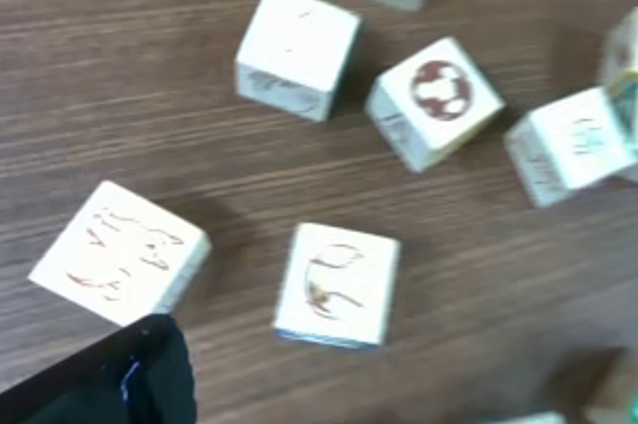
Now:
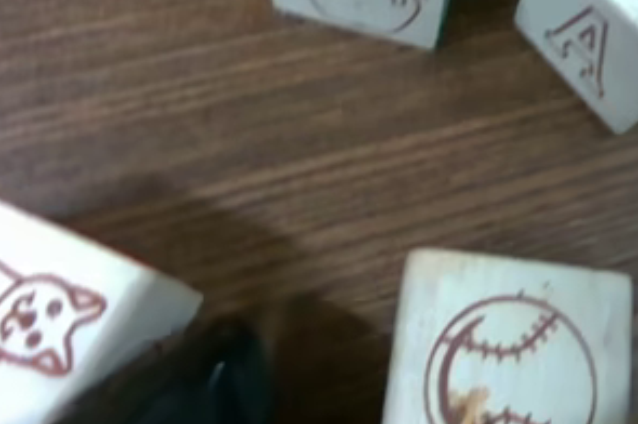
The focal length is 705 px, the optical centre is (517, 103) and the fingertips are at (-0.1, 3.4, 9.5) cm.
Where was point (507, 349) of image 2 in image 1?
[337, 266]
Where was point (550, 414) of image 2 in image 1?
[354, 293]
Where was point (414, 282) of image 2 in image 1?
[298, 236]
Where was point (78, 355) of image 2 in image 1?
[173, 262]
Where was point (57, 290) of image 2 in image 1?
[164, 236]
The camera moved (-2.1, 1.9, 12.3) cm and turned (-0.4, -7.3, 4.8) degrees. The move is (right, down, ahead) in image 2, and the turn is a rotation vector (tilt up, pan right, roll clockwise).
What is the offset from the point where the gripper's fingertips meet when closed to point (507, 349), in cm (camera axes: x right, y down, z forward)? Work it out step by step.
Same point in image 1: (337, 266)
Lens distortion: small
With the camera's turn undone = (337, 266) rotated by (0.4, 7.3, -4.8) degrees = (444, 268)
Disparity in y = 268 − 349 = -81 px
Pixels from centre = 268 − 103 = 165 px
Depth = (focal length × move down − pixels from centre × move ahead) / disparity = (705 × 1.9 − 165 × 12.3) / (-81) = (1339.5 − 2029.5) / (-81) = -690 / (-81) = 8.5 cm
Right of the camera = (x − centre x) × depth / focal length = (507 − 517) × 8.5 / 705 = -0.1 cm
Down from the camera = (y − centre y) × depth / focal length = (349 − 103) × 8.5 / 705 = 3.0 cm
Offset = (right, down, depth) − fingertips = (-0.1, 3.0, 8.5) − (-0.1, 3.4, 9.5) = (0.0, -0.4, -1.0) cm
Between the fingers? yes
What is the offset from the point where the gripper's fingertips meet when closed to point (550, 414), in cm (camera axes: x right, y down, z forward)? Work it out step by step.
Same point in image 1: (354, 293)
Lens distortion: small
With the camera's turn undone = (354, 293) rotated by (0.4, 7.3, -4.8) degrees = (462, 293)
Disparity in y = 293 − 414 = -121 px
Pixels from centre = 293 − 103 = 190 px
Depth = (focal length × move down − pixels from centre × move ahead) / disparity = (705 × 1.9 − 190 × 12.3) / (-121) = (1339.5 − 2337) / (-121) = -997.5 / (-121) = 8.2 cm
Right of the camera = (x − centre x) × depth / focal length = (550 − 517) × 8.2 / 705 = 0.4 cm
Down from the camera = (y − centre y) × depth / focal length = (414 − 103) × 8.2 / 705 = 3.6 cm
Offset = (right, down, depth) − fingertips = (0.4, 3.6, 8.2) − (-0.1, 3.4, 9.5) = (0.5, 0.2, -1.3) cm
Between the fingers? yes
